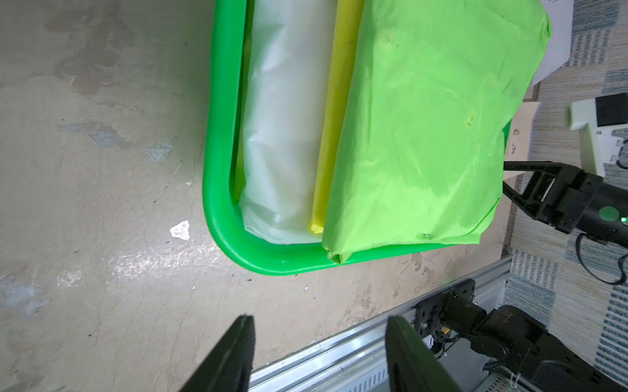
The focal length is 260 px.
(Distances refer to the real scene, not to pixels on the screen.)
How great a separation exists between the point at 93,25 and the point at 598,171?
49.2 cm

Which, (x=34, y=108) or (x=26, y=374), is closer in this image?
(x=34, y=108)

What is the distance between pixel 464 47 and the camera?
0.613 ft

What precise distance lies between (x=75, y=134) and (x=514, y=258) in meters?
0.888

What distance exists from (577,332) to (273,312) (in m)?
0.743

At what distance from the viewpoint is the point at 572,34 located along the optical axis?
55.0 centimetres

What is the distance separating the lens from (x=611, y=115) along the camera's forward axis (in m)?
0.262

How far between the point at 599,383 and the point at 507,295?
14.76 inches

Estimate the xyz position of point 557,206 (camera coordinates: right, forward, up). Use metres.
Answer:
(0.279, 0.280, -0.012)

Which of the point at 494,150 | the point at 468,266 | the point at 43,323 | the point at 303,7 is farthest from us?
the point at 468,266

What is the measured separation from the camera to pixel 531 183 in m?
0.305

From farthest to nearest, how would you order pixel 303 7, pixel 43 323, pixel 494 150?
pixel 494 150
pixel 43 323
pixel 303 7

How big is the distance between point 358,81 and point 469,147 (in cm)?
13.2

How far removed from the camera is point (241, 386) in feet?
0.242

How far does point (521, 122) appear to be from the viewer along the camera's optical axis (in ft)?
1.788

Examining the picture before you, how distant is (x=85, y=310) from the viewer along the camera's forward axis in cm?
22.1

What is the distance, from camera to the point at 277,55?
0.164 m

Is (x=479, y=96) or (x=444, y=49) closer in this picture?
(x=444, y=49)

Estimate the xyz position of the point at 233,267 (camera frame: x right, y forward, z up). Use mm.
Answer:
(-83, 277, -70)

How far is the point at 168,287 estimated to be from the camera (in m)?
0.249

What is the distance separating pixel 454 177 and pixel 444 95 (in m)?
0.068

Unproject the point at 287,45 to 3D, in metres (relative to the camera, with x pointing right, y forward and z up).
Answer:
(-0.017, 0.163, 0.092)

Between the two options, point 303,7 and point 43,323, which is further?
point 43,323
